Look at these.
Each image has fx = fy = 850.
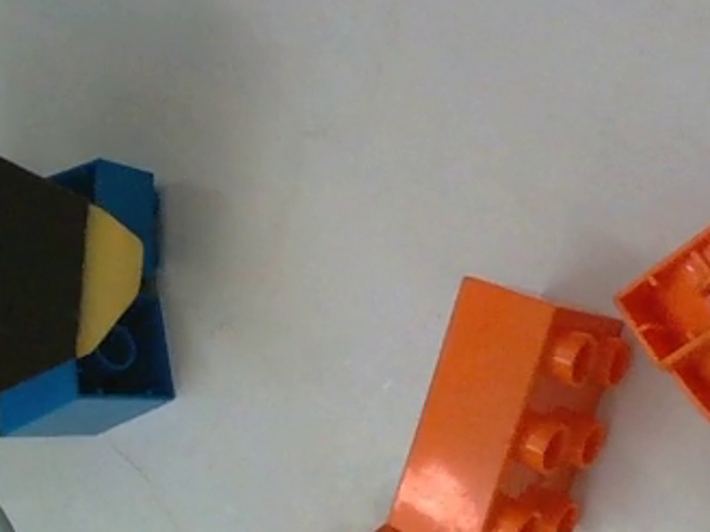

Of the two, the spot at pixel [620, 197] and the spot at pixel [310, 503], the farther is the spot at pixel [310, 503].
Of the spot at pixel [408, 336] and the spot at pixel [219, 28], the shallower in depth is the spot at pixel [408, 336].
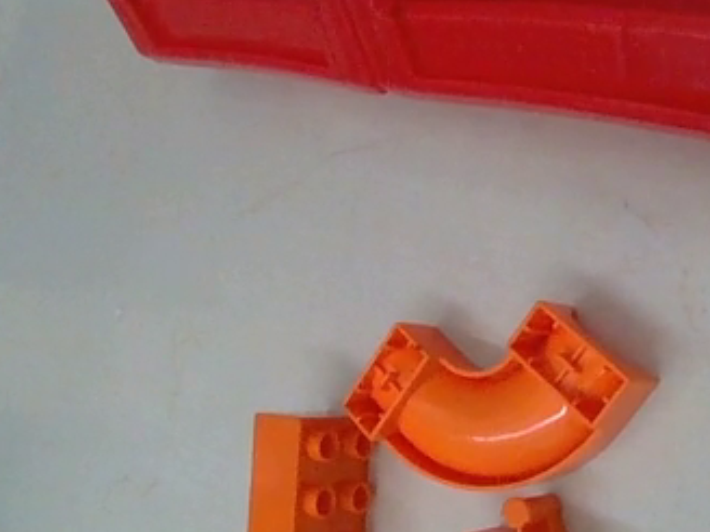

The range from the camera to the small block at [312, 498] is 23.9 centimetres.
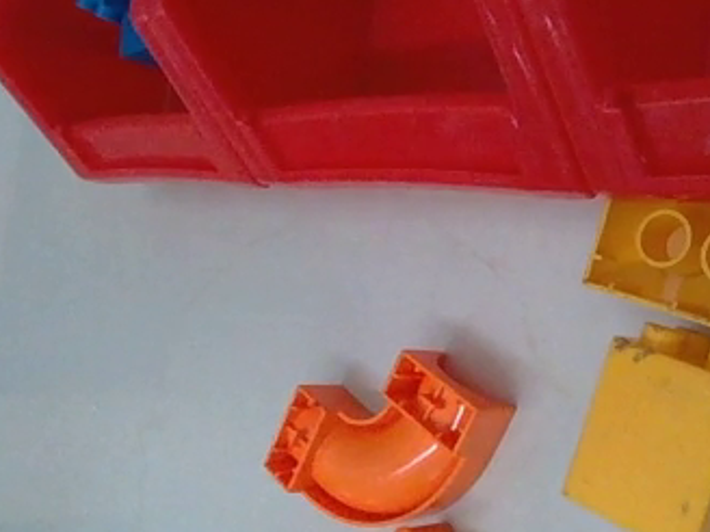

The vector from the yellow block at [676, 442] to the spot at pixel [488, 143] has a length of 8.1 centimetres.
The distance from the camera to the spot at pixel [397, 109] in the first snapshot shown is 20.6 centimetres.
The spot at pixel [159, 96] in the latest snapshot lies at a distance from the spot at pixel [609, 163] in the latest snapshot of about 24.1 centimetres.
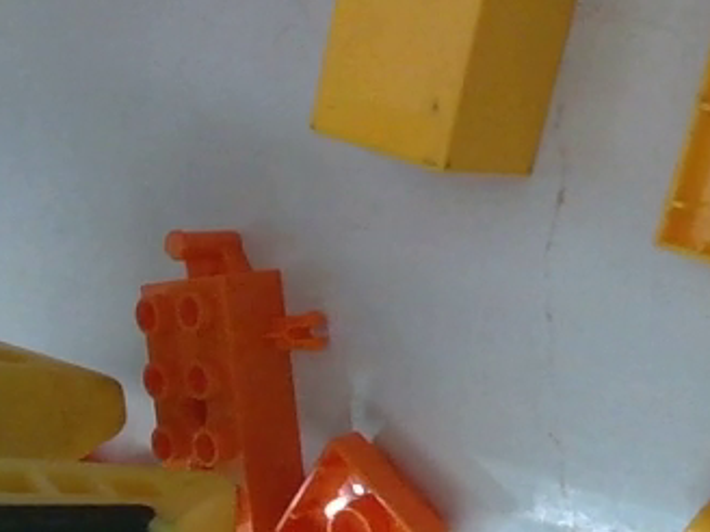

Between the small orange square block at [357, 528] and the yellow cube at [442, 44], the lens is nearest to the yellow cube.
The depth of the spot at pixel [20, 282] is 29.1 centimetres.
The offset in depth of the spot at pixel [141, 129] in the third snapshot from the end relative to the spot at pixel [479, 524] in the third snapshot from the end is 13.2 centimetres.
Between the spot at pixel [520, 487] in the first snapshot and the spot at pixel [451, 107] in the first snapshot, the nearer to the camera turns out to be the spot at pixel [520, 487] in the first snapshot.
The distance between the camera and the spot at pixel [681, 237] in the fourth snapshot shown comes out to 13.7 centimetres.
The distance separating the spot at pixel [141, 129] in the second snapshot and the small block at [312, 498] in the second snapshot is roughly 19.4 centimetres.
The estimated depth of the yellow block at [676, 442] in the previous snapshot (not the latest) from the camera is 17.0 centimetres.
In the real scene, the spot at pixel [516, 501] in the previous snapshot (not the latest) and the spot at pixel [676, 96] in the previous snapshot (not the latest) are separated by 12.0 centimetres, point to point.
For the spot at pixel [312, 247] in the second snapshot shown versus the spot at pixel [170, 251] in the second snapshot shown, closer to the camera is the spot at pixel [312, 247] in the second snapshot shown.
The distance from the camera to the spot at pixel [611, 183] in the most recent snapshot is 15.6 centimetres.
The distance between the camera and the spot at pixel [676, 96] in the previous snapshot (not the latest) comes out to 16.4 centimetres.
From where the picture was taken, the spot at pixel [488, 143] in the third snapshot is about 20.4 centimetres away.
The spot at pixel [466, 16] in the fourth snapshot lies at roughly 13.8 centimetres from the camera.
